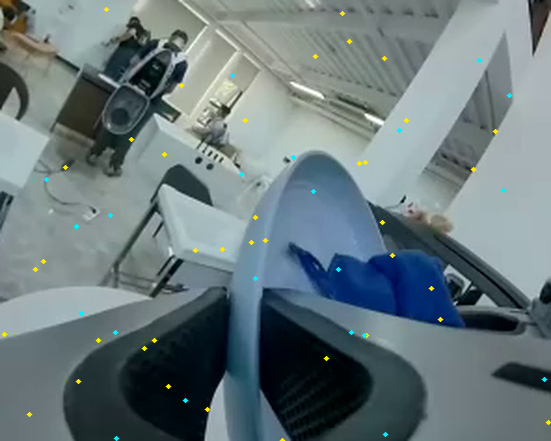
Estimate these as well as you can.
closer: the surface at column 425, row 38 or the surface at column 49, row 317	the surface at column 49, row 317
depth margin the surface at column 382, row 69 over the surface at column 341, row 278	3.06 m
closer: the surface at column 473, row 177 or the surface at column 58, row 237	the surface at column 58, row 237
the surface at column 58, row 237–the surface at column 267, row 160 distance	3.82 m
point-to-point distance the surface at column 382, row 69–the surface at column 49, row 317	4.01 m
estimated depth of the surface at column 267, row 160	4.90 m
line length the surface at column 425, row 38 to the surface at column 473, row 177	1.18 m
